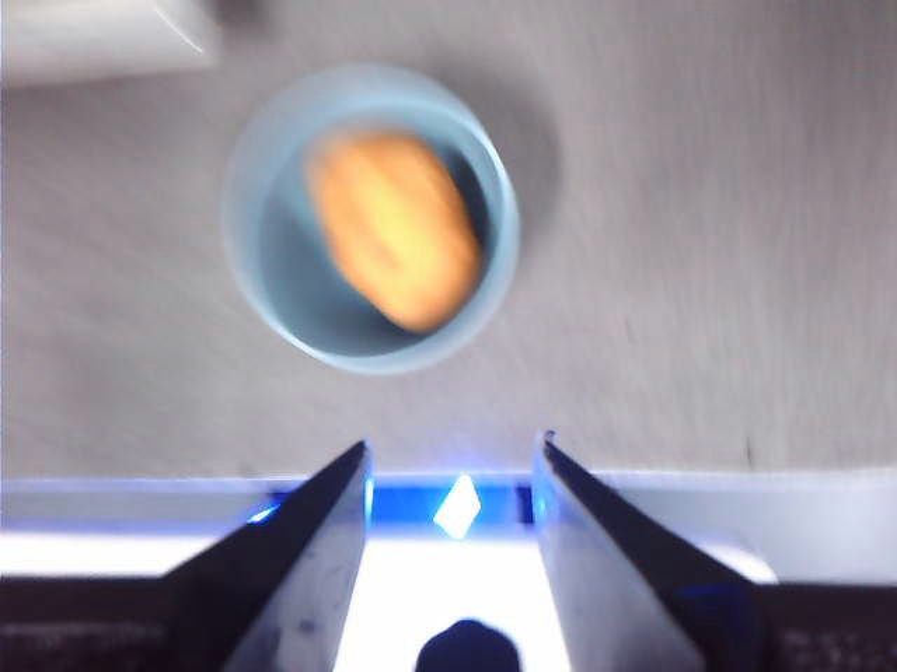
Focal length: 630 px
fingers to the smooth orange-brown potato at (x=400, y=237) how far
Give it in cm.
14.3 cm.
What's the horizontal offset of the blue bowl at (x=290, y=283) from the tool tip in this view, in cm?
My estimate is 7.6 cm to the left.
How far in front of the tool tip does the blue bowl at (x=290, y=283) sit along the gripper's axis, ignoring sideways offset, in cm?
Approximately 16.1 cm.
